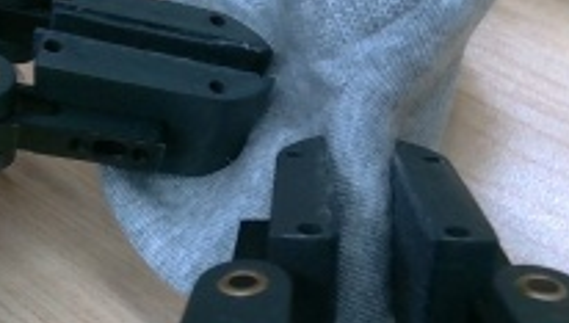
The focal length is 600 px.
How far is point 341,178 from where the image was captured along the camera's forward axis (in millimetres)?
91

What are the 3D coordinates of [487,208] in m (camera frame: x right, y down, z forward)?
(0.040, 0.009, 0.116)

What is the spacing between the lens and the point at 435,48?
91 millimetres

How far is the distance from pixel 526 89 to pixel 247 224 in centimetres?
7.4

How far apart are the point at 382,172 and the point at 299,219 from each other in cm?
2.1

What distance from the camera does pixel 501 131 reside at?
123 mm

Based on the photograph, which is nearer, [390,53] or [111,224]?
[390,53]

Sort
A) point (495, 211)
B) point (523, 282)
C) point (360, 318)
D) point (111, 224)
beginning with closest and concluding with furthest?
1. point (523, 282)
2. point (360, 318)
3. point (495, 211)
4. point (111, 224)

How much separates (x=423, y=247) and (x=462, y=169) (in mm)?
52

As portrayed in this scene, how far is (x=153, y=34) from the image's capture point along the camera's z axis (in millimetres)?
100

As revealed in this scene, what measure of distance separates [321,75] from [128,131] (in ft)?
0.103

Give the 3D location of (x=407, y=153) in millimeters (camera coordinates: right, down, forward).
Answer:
(19, -1, 92)

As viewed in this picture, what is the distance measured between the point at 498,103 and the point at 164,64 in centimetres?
7.2

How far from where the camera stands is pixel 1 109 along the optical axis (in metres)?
0.095

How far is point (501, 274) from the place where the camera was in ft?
0.229

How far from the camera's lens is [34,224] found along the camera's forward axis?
0.469 ft

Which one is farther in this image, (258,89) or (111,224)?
(111,224)

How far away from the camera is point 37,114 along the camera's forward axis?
0.318 feet

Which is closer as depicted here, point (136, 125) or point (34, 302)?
point (136, 125)

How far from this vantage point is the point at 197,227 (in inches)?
3.99

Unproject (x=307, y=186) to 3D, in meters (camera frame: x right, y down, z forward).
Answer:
(0.003, 0.003, 0.083)

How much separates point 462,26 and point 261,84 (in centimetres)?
3.3

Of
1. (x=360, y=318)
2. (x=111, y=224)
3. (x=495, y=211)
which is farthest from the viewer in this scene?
(x=111, y=224)
